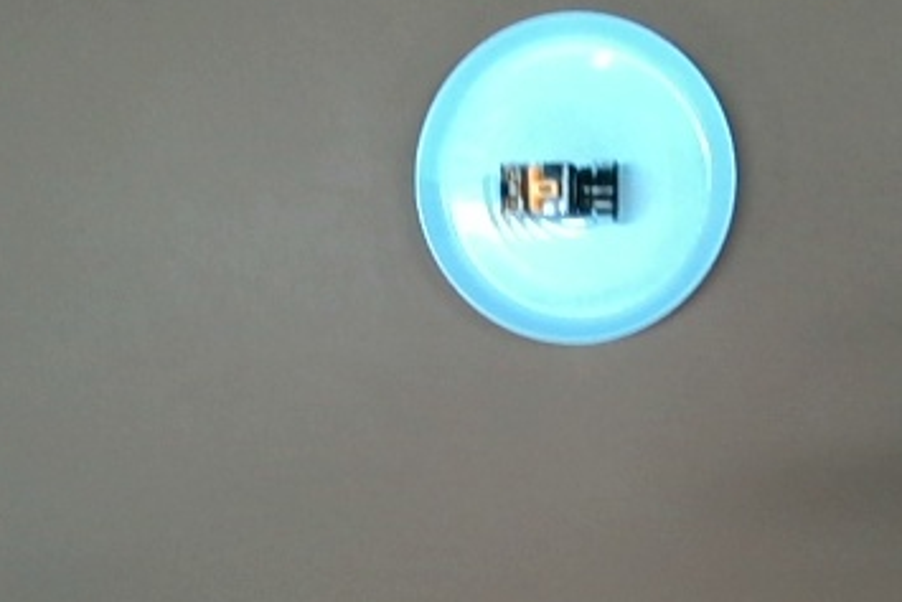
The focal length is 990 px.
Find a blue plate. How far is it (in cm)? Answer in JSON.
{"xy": [646, 265], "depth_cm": 58.1}
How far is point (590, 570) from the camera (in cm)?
62.0
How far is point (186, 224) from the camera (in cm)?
61.1
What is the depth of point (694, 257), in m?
0.572
